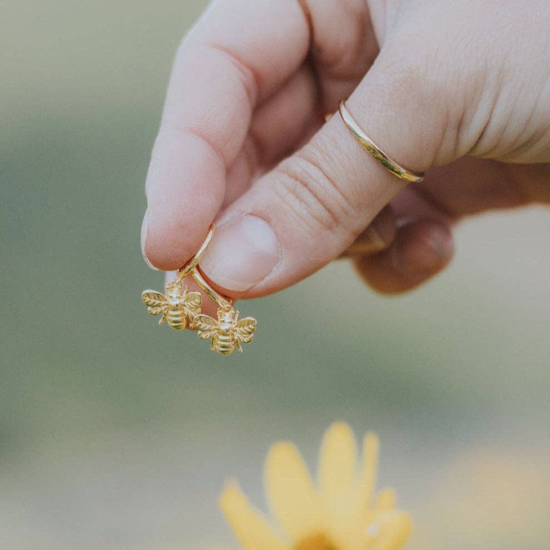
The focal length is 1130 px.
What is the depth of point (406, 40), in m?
0.206
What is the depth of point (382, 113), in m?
0.207
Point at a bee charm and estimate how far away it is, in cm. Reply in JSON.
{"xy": [226, 330], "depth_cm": 21.0}
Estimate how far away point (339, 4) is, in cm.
25.5
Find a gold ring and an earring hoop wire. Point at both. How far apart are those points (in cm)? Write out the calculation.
Gold ring: pixel (376, 148), depth ~ 20.9 cm
Earring hoop wire: pixel (196, 257), depth ~ 21.5 cm
Gap across the image ~ 3.9 cm
Depth gap = 21.5 - 20.9 = 0.6 cm
Total distance = sqrt(gap across the image**2 + depth gap**2) = sqrt(3.9**2 + 0.6**2) = 3.9 cm
